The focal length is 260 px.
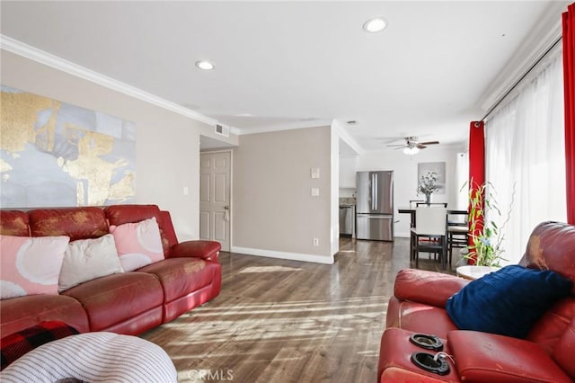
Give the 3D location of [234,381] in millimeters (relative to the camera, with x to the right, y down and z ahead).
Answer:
(-314, 1136, 1572)

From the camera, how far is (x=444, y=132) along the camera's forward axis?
17.3 feet

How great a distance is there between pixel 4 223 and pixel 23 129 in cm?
85

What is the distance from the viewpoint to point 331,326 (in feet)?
7.36

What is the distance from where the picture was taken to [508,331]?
3.81 feet

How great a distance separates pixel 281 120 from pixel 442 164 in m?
4.71

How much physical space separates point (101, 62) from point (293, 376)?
3102mm

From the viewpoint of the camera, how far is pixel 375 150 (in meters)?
7.31

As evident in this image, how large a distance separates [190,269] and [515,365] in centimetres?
228

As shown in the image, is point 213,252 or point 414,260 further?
point 414,260

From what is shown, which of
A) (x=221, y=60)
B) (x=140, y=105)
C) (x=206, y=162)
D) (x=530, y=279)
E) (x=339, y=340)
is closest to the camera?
(x=530, y=279)

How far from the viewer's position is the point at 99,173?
9.10 ft

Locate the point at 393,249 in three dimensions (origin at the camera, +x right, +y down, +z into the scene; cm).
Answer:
(223, 122, 552)

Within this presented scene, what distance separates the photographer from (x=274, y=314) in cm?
248

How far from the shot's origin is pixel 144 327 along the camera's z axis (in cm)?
202

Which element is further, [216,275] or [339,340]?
[216,275]

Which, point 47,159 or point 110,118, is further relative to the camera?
point 110,118

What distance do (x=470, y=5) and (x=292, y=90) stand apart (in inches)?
71.9

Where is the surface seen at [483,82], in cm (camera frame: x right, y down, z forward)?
(216, -120, 289)

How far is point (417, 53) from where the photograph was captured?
7.58ft

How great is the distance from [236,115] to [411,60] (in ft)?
8.50

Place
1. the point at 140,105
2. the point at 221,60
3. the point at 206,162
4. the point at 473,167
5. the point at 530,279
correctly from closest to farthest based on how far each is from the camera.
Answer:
1. the point at 530,279
2. the point at 221,60
3. the point at 140,105
4. the point at 473,167
5. the point at 206,162

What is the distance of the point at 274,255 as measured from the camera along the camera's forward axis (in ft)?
15.6
